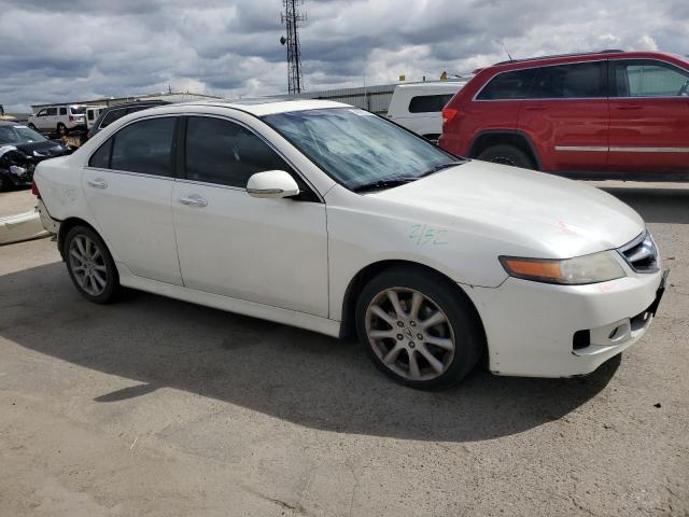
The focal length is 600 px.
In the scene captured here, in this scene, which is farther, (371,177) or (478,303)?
(371,177)

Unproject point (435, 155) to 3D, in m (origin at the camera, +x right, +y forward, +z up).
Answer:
(0.66, 4.35, 0.75)

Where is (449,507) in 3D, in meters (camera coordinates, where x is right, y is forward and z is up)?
(0.42, 2.40, -1.00)

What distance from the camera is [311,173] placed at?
3516 millimetres

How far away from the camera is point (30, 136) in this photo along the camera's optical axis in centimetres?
1496

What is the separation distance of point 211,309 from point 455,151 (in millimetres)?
4613

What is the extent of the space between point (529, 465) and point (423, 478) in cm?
47

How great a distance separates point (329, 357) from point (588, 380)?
153 centimetres

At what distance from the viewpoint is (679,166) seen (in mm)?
7109

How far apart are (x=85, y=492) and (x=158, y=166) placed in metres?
2.37

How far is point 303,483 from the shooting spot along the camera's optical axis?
2.61 meters

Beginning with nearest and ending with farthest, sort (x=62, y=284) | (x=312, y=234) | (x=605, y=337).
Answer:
(x=605, y=337)
(x=312, y=234)
(x=62, y=284)

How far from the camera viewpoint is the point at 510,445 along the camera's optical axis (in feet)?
9.15

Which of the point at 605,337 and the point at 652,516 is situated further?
the point at 605,337

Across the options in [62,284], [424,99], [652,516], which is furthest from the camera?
[424,99]

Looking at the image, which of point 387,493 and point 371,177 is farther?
point 371,177

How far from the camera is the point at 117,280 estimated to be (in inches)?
189

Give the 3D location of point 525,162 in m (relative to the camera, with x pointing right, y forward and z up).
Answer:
(2.38, 7.85, 1.27)

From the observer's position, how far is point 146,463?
2.80 m

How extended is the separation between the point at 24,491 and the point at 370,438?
5.18 ft

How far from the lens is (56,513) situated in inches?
98.7

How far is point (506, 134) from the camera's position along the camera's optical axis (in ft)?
25.8

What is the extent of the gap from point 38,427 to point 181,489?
3.59ft
